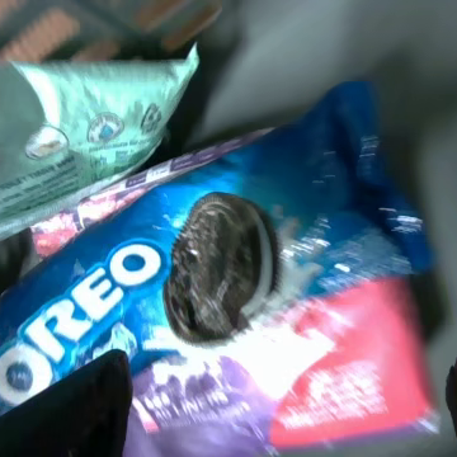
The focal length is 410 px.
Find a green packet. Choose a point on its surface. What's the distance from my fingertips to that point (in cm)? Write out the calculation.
Where the fingertips would meet: pixel (281, 374), depth ≈ 9.5 cm
Green packet: pixel (13, 139), depth ≈ 11.8 cm
Forward = object depth - fingertip depth = 11.8 - 9.5 = 2.3 cm
Right of the fingertips ≈ -7.8 cm
Down from the fingertips ≈ -6.0 cm
Distance = sqrt(forward^2 + right^2 + down^2) = sqrt(2.3^2 + (-7.8)^2 + (-6.0)^2) = 10.1 cm
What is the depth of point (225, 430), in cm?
15.8
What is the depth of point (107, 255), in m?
0.138
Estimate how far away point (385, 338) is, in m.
0.143
